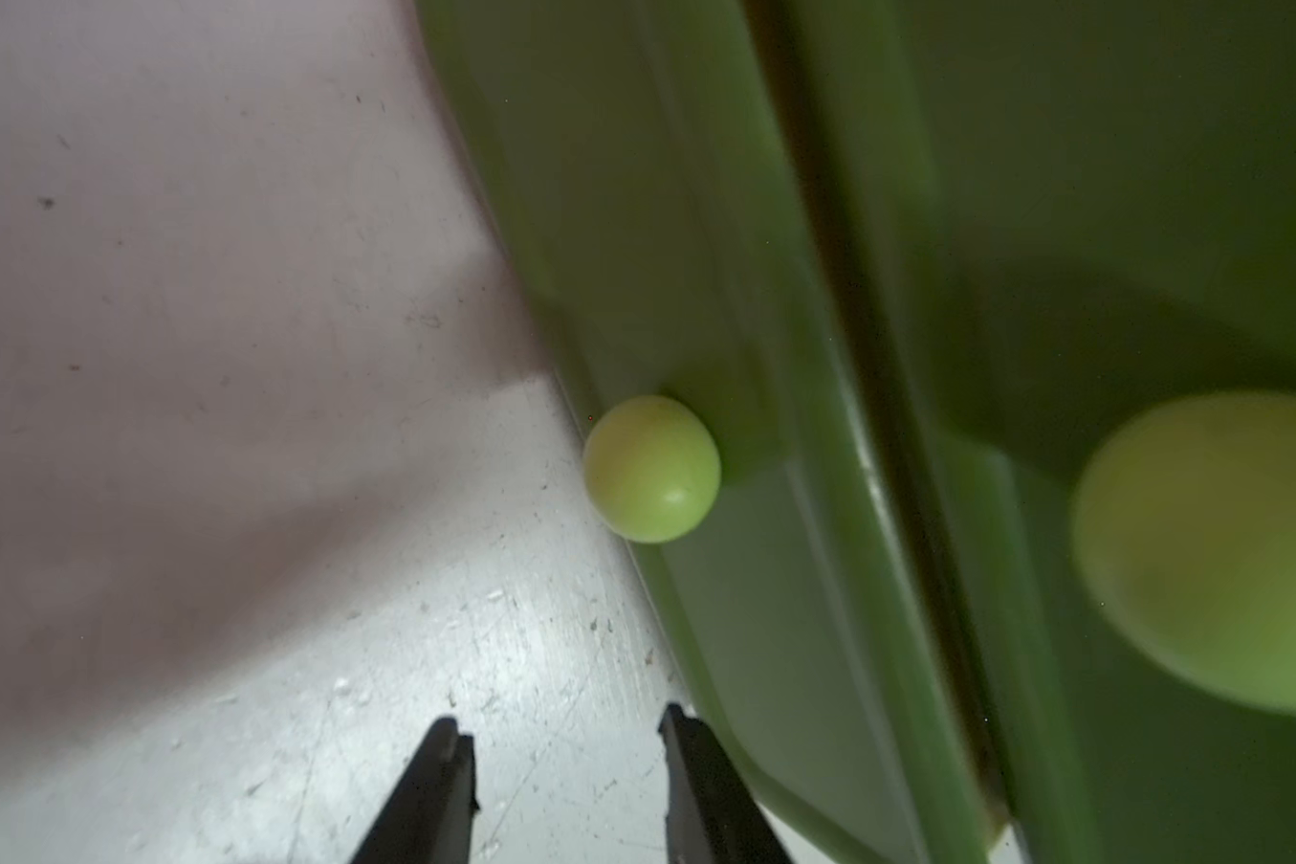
(1) Edge to edge, how wide is the round green knob at pixel (653, 459), in inches? Leave out the unit.
Solution: 0.9
(2) Estimate the camera's range to the round green knob at pixel (653, 459). Measure in inches. Leave out the unit.
Solution: 4.2
